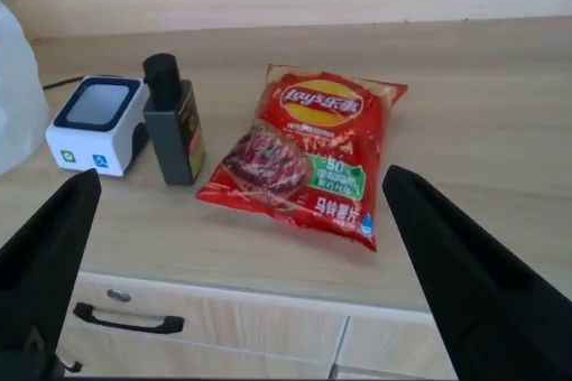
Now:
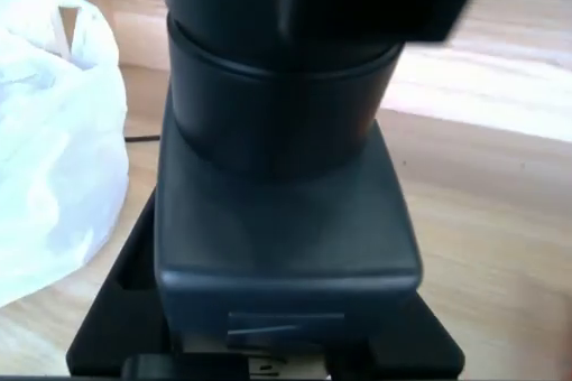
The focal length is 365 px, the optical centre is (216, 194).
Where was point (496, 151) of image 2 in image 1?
[289, 38]
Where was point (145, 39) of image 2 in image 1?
[45, 17]
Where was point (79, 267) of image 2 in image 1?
[30, 153]
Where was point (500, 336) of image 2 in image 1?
hidden
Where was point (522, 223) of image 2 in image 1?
hidden
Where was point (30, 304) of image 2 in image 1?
[6, 176]
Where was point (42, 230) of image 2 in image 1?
out of view
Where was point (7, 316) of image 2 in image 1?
out of view
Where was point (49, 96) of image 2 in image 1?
out of view
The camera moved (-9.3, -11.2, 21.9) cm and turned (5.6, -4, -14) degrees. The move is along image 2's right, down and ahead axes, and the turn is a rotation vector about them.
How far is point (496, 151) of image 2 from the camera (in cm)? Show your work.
In image 1: (289, 38)
Lens distortion: small
Corrected for the turn = (289, 38) rotated by (-5.6, 4, 14) degrees = (344, 100)
Disparity in x = 344 - 496 = -152 px
Pixels from centre = 344 - 216 = 128 px
Depth = (focal length · move right - pixels from centre · move ahead) / disparity = (365 · (-9.3) - 128 · 21.9) / (-152) = (-3394.5 - 2803.2) / (-152) = -6197.7 / (-152) = 40.8 cm
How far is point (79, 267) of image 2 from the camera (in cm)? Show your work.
In image 1: (30, 153)
Lens distortion: small
Corrected for the turn = (30, 153) rotated by (-5.6, 4, 14) degrees = (73, 150)
Disparity in y = 150 - 267 = -117 px
Pixels from centre = 150 - 194 = -44 px
Depth = (focal length · move down - pixels from centre · move ahead) / disparity = (365 · (-11.2) - (-44) · 21.9) / (-117) = (-4088 - (-963.6)) / (-117) = -3124.4 / (-117) = 26.7 cm
